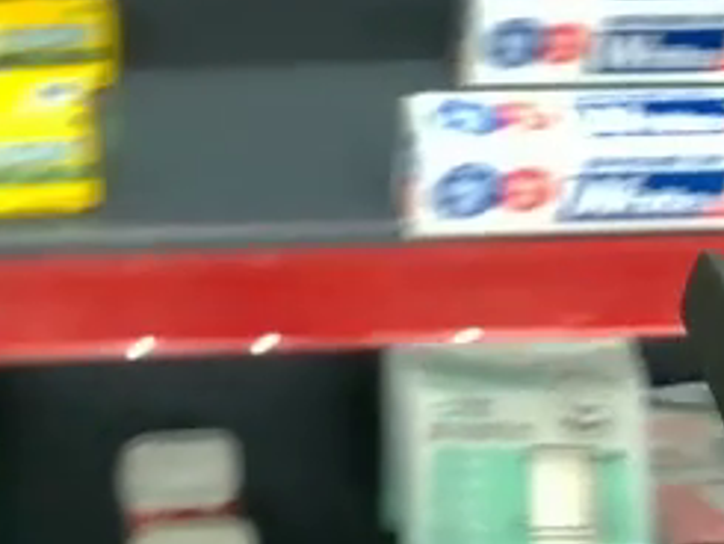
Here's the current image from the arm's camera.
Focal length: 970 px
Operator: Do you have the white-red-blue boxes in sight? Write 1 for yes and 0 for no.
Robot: 1
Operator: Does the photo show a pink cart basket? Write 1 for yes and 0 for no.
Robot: 0
